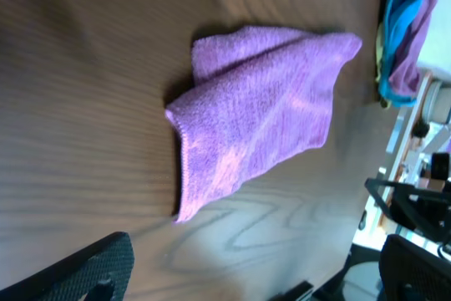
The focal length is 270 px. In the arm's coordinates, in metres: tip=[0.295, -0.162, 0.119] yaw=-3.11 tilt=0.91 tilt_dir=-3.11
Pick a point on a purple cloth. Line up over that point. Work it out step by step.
Purple cloth: pixel (250, 118)
Where the gripper would land: (84, 146)
Gap right in the picture ≈ 0.125 m
Gap up in the picture ≈ -0.008 m (measured parallel to the ground, though from here the point appears above the landing spot)
Picture right, in the arm's axes = (cos(yaw), sin(yaw)) = (cos(-3.11), sin(-3.11)) = (-1.000, -0.032)
Picture up, in the arm's axes = (-sin(yaw), cos(yaw)) = (0.032, -1.000)
Move = gap right × picture right + gap up × picture up = 0.125 × (-1.000, -0.032) + (-0.008) × (0.032, -1.000) = (-0.125, 0.004) m
Target = tip + move = (0.295, -0.162) + (-0.125, 0.004) = (0.170, -0.158) m
Distance to move = √((-0.125)² + 0.004²) = 0.125 m
Lined up to begin with (within 0.02 m)? 0.125 ≥ 0.02, so no
